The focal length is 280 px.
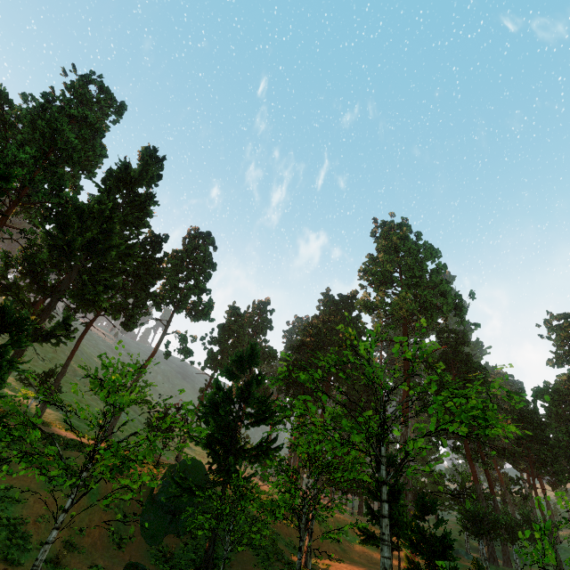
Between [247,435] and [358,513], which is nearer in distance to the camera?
[358,513]

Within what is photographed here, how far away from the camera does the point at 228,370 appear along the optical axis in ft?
72.9

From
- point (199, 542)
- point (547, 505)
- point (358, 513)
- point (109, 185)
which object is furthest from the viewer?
point (547, 505)

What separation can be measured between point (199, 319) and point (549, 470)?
5898 cm

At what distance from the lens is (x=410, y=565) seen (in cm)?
1511

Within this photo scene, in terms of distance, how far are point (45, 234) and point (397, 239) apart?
50.8 meters

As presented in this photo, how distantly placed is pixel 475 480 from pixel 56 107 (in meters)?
62.7

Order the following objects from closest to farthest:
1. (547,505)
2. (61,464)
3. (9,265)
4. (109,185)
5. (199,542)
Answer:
(61,464) → (199,542) → (9,265) → (109,185) → (547,505)

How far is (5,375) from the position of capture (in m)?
11.7

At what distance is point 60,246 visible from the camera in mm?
26453

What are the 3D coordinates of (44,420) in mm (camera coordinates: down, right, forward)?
(13880, -24620, 29125)

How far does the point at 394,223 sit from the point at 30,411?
210ft

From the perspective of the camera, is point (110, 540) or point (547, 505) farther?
point (547, 505)

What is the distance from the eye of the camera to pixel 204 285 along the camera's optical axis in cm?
3997

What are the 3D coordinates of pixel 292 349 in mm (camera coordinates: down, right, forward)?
(10648, 1248, 47000)

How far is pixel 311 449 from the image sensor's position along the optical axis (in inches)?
589

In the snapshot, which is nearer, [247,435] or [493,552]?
[493,552]

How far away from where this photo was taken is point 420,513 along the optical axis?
15977 millimetres

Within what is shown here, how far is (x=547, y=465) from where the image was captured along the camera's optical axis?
43.0 m

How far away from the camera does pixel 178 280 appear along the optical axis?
38.1 m

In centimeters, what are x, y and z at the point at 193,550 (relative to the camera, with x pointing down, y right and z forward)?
(1761, -605, 1888)

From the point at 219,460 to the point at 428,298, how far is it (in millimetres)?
37618

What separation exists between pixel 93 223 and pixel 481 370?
5335 cm
